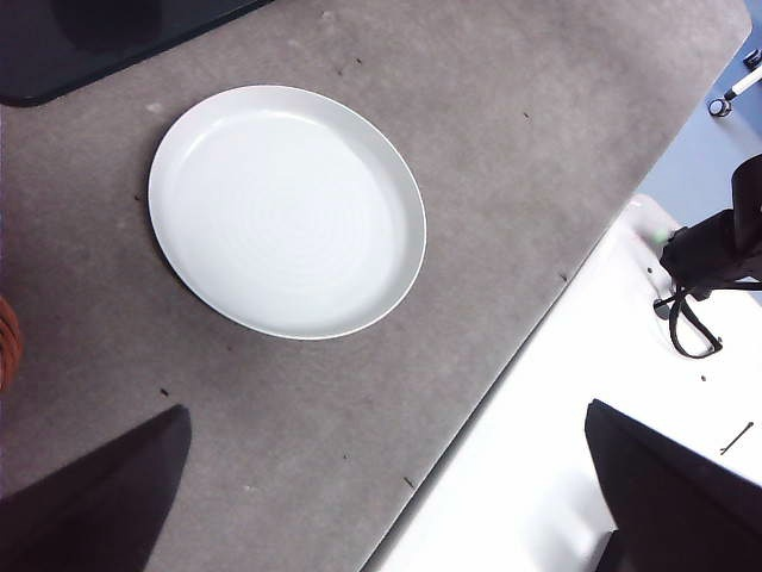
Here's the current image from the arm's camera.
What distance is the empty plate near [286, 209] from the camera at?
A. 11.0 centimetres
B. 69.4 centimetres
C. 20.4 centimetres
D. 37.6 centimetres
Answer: D
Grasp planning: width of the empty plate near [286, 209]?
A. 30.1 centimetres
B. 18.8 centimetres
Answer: B
